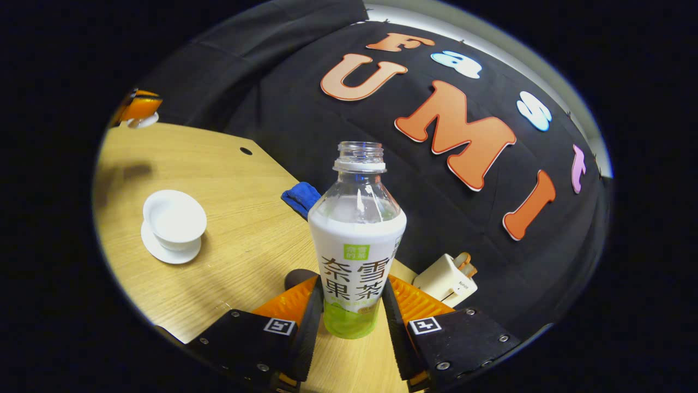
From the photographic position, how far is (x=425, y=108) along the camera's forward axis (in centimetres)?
46.2

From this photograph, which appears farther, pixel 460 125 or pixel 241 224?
pixel 460 125

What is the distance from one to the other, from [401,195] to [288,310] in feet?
1.645

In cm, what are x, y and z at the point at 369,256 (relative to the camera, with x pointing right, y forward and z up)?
(1.0, 8.4, -3.2)

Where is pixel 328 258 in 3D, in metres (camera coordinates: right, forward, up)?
(-0.012, 0.091, -0.036)

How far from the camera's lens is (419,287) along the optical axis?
40.3cm

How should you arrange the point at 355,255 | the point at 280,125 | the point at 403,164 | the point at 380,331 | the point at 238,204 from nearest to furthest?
1. the point at 355,255
2. the point at 380,331
3. the point at 238,204
4. the point at 403,164
5. the point at 280,125

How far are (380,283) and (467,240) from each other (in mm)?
522

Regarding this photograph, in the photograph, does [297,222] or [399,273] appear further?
[399,273]

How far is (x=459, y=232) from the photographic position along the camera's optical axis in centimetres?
47.6

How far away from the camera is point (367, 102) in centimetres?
52.1

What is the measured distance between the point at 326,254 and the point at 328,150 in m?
0.546

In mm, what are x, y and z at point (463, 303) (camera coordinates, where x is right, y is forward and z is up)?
(453, 468, -466)

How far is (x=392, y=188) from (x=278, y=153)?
1.579 ft

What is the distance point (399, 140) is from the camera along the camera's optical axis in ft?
1.664

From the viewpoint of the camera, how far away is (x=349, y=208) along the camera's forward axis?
0.085m

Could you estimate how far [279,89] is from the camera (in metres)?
0.612

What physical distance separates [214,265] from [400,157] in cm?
55.2

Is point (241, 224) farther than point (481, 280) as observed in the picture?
No

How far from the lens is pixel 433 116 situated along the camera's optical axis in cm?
45.7

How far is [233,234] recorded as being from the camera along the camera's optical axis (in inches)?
9.95

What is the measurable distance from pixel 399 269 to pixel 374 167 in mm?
567

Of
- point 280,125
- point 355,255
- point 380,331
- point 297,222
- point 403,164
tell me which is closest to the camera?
point 355,255
